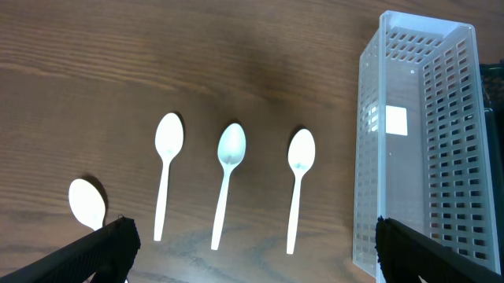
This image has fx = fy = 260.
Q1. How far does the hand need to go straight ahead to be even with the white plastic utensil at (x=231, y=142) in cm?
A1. 24.3

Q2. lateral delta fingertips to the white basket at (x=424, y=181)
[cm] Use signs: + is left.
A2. -24.7

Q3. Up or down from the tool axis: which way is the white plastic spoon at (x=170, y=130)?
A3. down

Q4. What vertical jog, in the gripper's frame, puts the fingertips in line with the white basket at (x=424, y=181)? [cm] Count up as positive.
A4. -14.2

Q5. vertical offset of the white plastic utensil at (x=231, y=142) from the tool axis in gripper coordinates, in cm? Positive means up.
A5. -8.3

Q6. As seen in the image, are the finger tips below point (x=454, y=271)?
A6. no

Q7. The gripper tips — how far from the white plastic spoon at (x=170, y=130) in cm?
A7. 28.2

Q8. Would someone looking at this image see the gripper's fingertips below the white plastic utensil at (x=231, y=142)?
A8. yes

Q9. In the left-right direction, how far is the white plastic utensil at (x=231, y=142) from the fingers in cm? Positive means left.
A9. +3.0

